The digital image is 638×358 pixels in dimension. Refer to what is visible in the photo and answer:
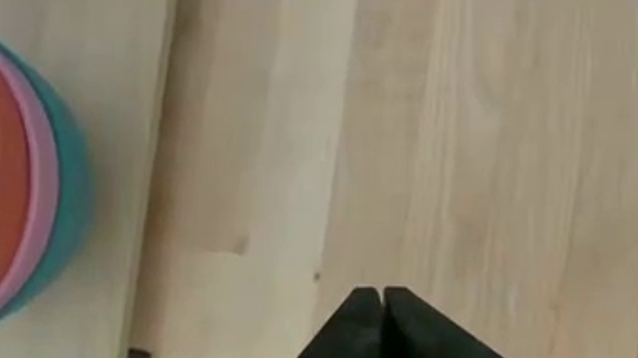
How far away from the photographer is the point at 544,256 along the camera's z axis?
35.1 centimetres

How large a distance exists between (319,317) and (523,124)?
16.7 cm

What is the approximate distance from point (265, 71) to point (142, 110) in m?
0.08

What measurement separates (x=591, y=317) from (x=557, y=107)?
12.3 cm

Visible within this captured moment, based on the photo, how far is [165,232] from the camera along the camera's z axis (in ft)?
1.26

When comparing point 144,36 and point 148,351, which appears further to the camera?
point 148,351

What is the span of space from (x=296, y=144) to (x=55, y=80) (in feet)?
0.46

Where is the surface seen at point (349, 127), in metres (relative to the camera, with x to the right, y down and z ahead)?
(0.018, -0.030, 0.372)

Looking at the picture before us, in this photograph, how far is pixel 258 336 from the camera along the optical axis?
371 mm

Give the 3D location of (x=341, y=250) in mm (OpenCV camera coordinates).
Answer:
(14, 43, 367)

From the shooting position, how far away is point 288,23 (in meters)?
0.38

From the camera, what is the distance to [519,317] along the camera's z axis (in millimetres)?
351

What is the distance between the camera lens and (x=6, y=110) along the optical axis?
24.2cm

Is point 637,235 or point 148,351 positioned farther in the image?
point 148,351

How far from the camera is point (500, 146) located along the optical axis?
0.36 m

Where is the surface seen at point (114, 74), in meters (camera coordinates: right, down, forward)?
(-0.114, -0.058, 0.346)

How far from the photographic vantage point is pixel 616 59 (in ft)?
1.16

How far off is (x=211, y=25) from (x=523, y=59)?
0.19 metres

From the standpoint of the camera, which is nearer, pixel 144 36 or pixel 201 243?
pixel 144 36

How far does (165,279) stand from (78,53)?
142mm

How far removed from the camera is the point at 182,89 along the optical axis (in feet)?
1.27
